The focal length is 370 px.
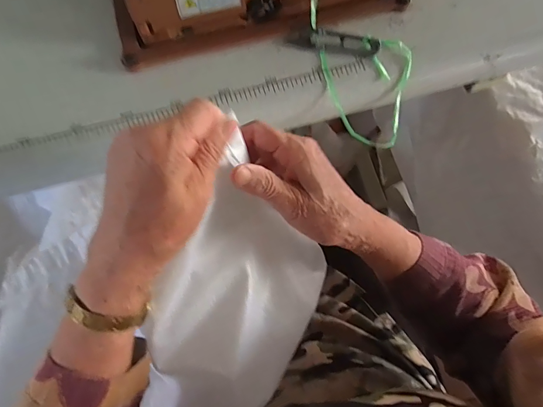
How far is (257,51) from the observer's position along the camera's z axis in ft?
1.29

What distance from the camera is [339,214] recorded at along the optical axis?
0.28 meters

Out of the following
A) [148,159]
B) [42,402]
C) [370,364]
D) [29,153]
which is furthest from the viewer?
[370,364]

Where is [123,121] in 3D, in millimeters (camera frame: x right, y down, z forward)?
(-149, -83, 370)

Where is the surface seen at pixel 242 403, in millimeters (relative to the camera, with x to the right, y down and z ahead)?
(-26, 180, 331)

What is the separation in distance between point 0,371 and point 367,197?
0.87 meters

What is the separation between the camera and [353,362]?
1.371 feet

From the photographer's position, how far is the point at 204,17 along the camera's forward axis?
391 millimetres

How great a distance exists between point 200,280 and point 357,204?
0.495 feet

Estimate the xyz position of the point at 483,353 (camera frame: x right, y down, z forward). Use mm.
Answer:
(185, 132, 322)

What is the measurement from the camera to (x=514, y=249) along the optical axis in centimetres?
59.9

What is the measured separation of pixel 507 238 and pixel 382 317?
28.5 cm

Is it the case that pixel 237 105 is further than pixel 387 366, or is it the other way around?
pixel 387 366

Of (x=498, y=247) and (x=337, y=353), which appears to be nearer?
(x=337, y=353)

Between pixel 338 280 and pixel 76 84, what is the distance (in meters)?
0.41

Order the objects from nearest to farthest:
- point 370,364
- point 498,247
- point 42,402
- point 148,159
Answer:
point 148,159 < point 42,402 < point 370,364 < point 498,247

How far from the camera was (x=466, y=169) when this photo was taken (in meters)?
0.65

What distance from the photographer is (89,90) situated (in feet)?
1.25

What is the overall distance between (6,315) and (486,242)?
69.4 cm

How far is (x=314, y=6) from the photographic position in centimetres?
39.2

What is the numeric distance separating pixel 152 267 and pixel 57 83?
269 millimetres

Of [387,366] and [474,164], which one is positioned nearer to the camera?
[387,366]

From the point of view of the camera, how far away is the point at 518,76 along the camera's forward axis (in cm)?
63.5
